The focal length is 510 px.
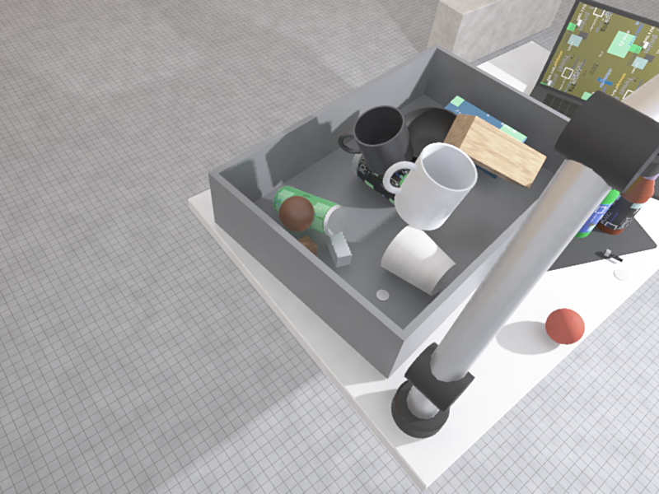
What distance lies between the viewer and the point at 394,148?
833 mm

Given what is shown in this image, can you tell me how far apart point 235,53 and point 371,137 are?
5.315 ft

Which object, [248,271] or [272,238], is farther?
[248,271]

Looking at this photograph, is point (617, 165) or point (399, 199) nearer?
point (617, 165)

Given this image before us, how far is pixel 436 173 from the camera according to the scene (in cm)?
83.1

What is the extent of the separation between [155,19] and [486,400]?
235.1 centimetres

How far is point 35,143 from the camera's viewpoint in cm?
184.4

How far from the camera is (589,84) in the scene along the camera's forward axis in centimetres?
117.2

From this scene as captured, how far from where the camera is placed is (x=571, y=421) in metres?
1.384

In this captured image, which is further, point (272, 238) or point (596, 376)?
point (596, 376)

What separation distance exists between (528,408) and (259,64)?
5.693ft

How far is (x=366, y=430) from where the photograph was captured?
1.322 m

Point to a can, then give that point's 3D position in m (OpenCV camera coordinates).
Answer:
(324, 211), at (-0.008, -0.057, 0.812)

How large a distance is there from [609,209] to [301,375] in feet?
2.807

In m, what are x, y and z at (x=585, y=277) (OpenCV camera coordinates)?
(0.448, 0.053, 0.900)

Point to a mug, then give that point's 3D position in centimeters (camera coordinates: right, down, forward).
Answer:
[380, 132], at (9.0, -20.4, 91.1)

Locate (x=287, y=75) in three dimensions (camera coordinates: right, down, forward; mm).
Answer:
(-181, -746, 2231)

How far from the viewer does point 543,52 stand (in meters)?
1.347

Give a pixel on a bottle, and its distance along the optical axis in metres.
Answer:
(627, 206), 0.907 metres

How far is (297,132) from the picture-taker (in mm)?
898

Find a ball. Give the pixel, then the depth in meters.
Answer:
[296, 213], 0.781 meters
